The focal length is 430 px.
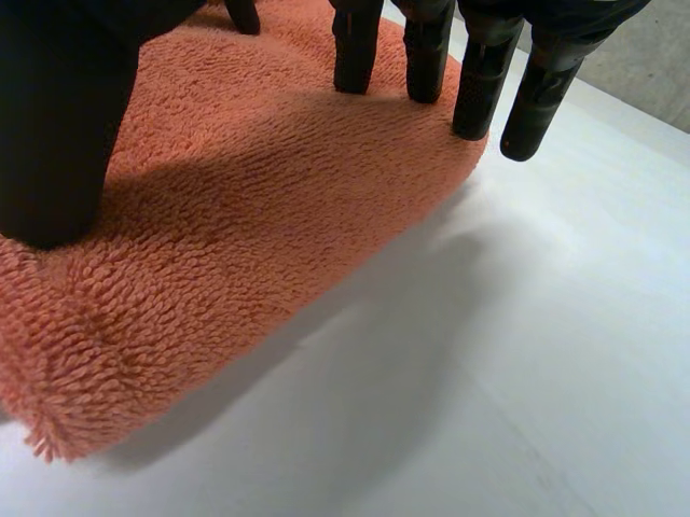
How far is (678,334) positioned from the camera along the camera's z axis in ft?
0.598

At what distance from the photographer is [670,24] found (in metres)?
0.492

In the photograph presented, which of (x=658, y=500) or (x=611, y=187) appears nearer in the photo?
(x=658, y=500)

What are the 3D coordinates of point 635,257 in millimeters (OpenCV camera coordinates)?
(156, 2, 222)

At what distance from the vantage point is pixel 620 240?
9.16 inches

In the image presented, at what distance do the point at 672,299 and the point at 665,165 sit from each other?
0.760 feet

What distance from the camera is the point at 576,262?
205 millimetres

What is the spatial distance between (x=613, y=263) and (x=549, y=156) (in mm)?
114

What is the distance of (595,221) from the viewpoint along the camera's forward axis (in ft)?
0.794

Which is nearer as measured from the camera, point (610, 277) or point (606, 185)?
point (610, 277)

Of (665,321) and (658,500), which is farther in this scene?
(665,321)

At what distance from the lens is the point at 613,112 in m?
0.471

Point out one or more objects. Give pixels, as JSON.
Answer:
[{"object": "towel", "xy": [260, 206]}]

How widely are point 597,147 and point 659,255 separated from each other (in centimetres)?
15.4

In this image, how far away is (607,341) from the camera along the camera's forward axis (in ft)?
0.549

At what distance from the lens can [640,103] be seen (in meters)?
0.530

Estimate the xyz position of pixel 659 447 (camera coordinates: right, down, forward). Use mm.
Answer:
(104, 63, 138)

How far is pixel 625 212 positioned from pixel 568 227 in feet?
0.214
